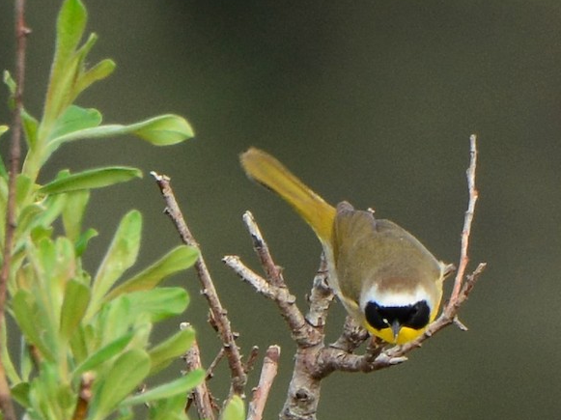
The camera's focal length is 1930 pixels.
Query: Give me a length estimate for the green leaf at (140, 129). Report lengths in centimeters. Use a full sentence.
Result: The length of the green leaf at (140, 129) is about 6.3 cm.
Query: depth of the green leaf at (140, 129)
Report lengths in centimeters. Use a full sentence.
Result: In camera coordinates, the green leaf at (140, 129) has a depth of 83.1 cm.
